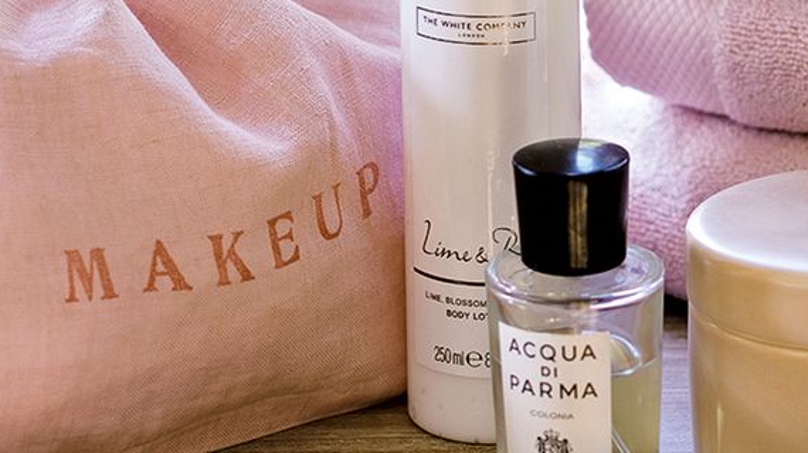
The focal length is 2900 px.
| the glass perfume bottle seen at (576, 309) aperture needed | 4.7 centimeters. |
